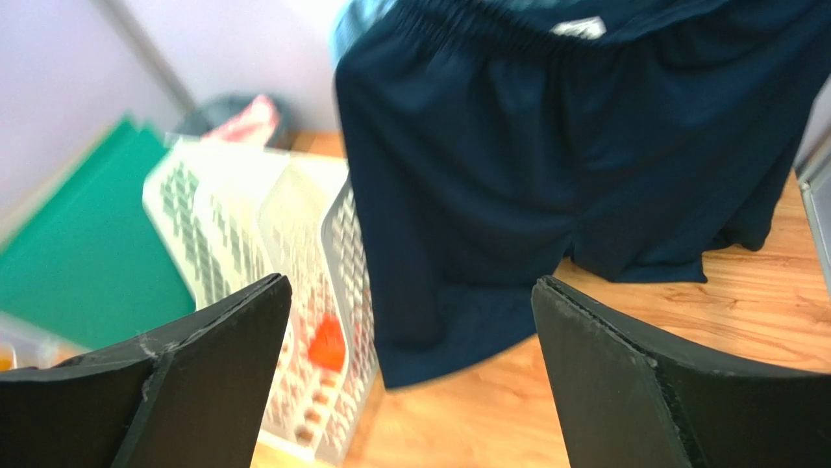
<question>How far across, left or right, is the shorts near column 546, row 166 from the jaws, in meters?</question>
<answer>0.122 to the right</answer>
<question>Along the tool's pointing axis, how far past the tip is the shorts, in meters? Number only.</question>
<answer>0.200</answer>
